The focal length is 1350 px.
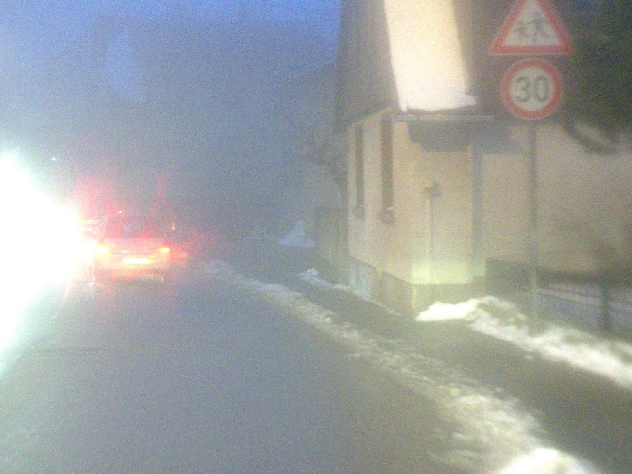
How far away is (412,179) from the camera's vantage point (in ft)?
56.0

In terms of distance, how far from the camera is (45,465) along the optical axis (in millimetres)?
8088

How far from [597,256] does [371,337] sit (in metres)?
3.37

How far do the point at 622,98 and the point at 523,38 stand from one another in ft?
6.42

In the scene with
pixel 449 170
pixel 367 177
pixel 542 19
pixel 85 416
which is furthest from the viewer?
pixel 367 177

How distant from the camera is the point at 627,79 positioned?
439 inches

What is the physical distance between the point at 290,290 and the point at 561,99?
10910 mm

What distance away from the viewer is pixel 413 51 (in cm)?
1686

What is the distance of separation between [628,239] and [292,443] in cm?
886

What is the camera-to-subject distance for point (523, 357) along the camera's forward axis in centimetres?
1307

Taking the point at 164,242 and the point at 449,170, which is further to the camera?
the point at 164,242

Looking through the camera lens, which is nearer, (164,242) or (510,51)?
(510,51)

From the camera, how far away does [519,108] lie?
13138mm

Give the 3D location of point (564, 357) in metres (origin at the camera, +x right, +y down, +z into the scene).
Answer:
(2.29, 1.11, 12.52)

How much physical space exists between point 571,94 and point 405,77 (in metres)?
3.75

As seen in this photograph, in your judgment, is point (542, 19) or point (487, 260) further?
point (487, 260)

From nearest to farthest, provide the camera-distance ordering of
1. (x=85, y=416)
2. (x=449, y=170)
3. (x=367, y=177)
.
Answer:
(x=85, y=416) < (x=449, y=170) < (x=367, y=177)

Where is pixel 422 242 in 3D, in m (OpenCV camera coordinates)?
(1.30, 0.07, 16.46)

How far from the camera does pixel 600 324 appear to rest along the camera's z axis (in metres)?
12.8

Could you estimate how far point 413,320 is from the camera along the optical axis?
16.9 meters

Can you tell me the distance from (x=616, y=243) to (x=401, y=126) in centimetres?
385

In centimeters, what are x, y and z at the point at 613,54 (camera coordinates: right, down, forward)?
(285, -173, 1297)

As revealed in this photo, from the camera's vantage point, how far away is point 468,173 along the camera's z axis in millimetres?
16410
